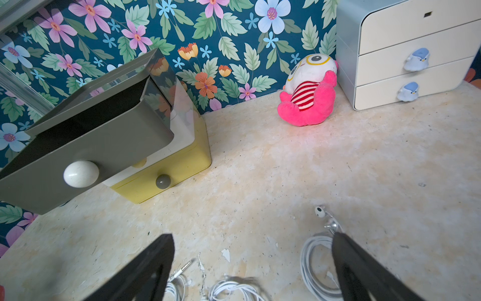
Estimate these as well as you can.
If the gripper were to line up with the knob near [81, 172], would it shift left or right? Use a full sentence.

To reach the knob near [81, 172], the hand has to go left.

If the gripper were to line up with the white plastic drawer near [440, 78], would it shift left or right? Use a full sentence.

To reach the white plastic drawer near [440, 78], the hand has to go right.

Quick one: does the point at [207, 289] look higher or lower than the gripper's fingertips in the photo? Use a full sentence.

In the photo, the point at [207, 289] appears lower than the gripper's fingertips.

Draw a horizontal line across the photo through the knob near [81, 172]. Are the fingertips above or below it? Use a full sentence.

The fingertips appear below the knob near [81, 172] in the photo.

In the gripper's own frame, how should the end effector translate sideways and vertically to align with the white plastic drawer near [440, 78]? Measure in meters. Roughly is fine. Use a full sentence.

The sideways and vertical offset from the gripper's axis to the white plastic drawer near [440, 78] is 0.34 meters to the right and 0.06 meters up.

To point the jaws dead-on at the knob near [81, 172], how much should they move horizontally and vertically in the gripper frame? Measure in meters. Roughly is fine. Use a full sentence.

In the gripper frame, pointing the fingers straight at the knob near [81, 172] calls for a shift of 0.19 meters to the left and 0.02 meters down.

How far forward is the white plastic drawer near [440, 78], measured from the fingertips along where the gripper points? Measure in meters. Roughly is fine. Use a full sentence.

Along where the gripper points, the separation between its tips and the white plastic drawer near [440, 78] is 0.26 meters.

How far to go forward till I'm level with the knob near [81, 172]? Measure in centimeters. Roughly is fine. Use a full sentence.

The remaining forward travel before the fingers are even with the knob near [81, 172] is 9 centimeters.

